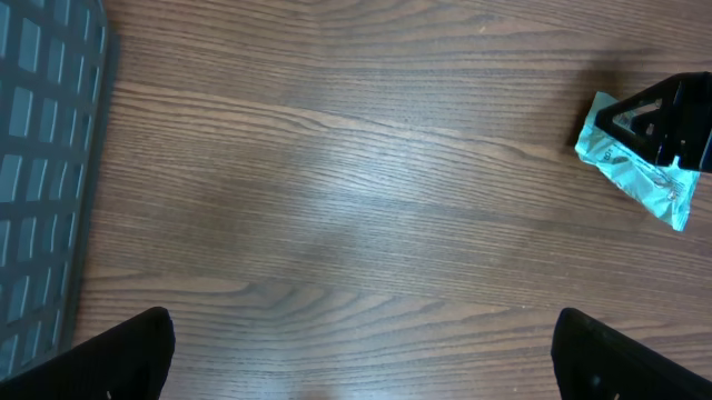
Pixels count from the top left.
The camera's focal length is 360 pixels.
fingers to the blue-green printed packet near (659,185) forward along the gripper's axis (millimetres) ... 231
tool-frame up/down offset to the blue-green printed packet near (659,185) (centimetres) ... down: 6
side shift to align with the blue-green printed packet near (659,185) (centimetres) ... right: 28
